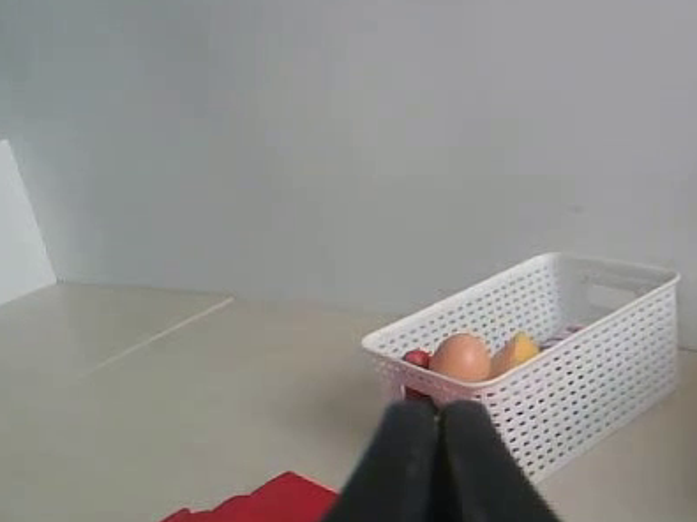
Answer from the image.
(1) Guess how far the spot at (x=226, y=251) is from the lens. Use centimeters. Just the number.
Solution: 113.9
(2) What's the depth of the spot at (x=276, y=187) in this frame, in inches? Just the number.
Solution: 40.5
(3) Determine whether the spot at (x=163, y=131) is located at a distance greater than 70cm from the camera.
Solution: yes
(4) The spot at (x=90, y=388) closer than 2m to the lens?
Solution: yes
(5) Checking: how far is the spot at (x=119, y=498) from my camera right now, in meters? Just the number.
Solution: 0.718
